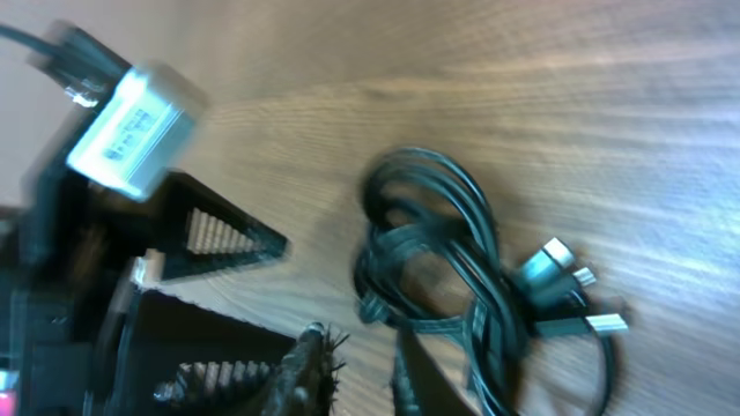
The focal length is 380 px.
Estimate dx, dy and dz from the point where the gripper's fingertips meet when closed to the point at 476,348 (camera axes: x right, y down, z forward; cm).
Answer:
(5.1, 3.0, 7.6)

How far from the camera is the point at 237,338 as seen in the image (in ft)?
0.416

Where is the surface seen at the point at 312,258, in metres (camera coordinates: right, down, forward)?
(-0.046, 0.045, 0.322)

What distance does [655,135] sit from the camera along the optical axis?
149 millimetres

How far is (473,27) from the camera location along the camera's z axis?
222 mm

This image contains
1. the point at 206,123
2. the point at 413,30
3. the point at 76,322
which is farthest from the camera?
the point at 206,123

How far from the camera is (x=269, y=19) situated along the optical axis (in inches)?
17.51

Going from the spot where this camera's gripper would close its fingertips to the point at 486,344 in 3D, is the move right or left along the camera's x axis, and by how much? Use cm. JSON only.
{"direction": "right", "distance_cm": 5.5}

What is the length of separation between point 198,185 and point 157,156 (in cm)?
9.3

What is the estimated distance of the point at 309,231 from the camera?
33.0 centimetres

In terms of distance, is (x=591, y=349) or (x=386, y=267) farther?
(x=386, y=267)

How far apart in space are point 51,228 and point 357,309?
7.24 inches

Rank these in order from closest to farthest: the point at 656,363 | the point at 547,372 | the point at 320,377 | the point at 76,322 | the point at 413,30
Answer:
1. the point at 320,377
2. the point at 76,322
3. the point at 656,363
4. the point at 547,372
5. the point at 413,30

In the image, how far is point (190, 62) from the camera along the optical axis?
69.5cm

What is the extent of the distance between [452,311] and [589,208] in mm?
90

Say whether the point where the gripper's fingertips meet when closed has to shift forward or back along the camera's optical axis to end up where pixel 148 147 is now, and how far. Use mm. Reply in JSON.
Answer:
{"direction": "forward", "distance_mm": 24}

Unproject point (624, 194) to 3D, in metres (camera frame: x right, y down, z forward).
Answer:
(0.107, -0.005, 0.155)

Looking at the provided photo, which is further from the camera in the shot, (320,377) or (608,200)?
(608,200)

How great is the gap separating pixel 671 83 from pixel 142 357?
0.210m

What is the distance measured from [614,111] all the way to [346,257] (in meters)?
0.194

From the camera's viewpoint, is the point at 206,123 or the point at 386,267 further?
the point at 206,123

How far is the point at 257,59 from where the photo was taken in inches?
18.04

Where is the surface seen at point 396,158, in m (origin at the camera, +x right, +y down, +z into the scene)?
(0.020, -0.031, 0.252)

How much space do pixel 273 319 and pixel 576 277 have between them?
0.280 metres

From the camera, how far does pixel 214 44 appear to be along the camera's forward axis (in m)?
0.592

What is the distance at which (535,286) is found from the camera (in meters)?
0.171

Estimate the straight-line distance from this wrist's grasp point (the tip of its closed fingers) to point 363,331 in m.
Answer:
0.178
